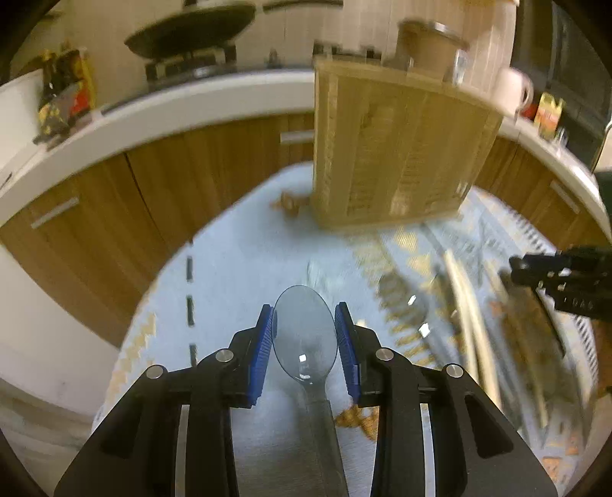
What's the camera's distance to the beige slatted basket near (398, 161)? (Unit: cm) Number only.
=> 16.3
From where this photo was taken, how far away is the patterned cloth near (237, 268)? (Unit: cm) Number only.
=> 19.1
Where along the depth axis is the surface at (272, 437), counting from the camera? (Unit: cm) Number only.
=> 11.2
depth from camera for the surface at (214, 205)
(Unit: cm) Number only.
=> 36.8
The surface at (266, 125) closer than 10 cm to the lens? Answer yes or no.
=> no
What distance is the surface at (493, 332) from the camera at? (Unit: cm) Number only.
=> 15.1
